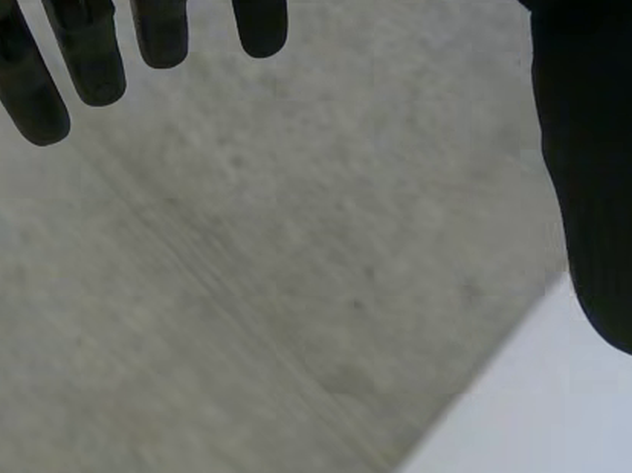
[INFO] further back: pixel <295, 145> or pixel <602, 423>: pixel <295, 145>
[INFO] camera depth of pixel <127, 38>: 64.5 cm
[INFO] pixel <307, 362> depth value: 61.3 cm
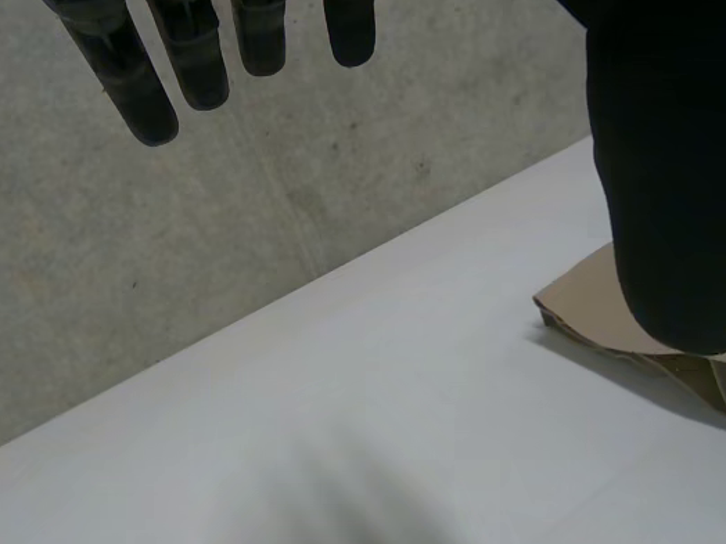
[INFO] further back: pixel <71, 541> or pixel <36, 7>: pixel <36, 7>
[INFO] camera depth of pixel <617, 485>: 34.0 cm
[INFO] pixel <489, 132> depth value: 83.3 cm
